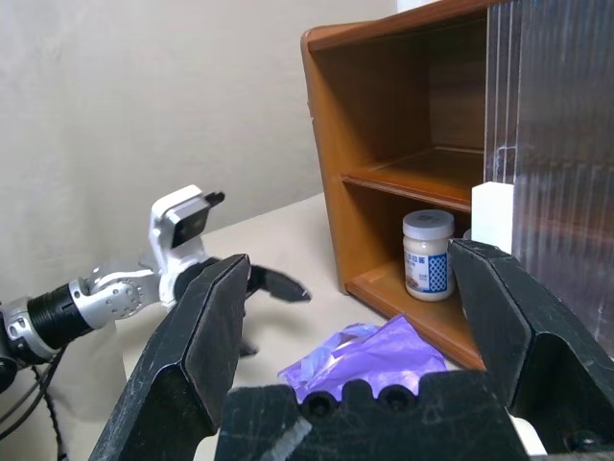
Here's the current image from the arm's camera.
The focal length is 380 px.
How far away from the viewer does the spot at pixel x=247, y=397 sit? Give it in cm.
6.1 cm

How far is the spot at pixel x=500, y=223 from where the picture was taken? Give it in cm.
26.9 cm

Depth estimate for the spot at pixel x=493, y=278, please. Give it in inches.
3.2 in

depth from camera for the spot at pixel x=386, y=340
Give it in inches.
11.9 in

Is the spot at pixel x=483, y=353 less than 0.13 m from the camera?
yes

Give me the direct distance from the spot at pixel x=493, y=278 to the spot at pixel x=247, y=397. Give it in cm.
5.6 cm

